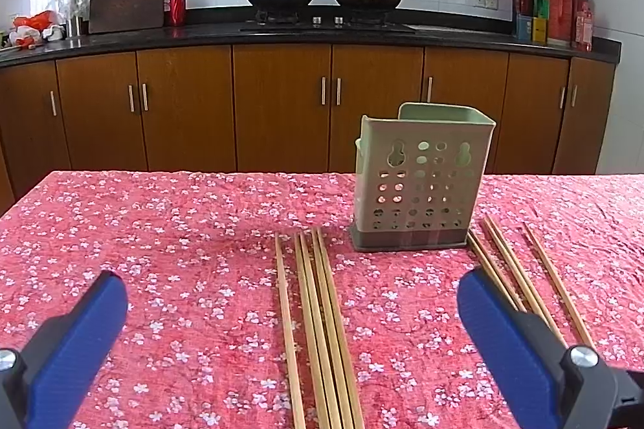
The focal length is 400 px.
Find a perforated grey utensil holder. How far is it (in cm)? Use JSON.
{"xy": [420, 161], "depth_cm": 37.0}
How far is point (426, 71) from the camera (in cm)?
153.6
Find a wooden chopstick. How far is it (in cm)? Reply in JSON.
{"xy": [280, 263], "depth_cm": 38.2}
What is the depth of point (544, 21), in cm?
177.5
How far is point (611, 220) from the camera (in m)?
0.444
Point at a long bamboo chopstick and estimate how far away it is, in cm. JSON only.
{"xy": [320, 237], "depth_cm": 42.5}
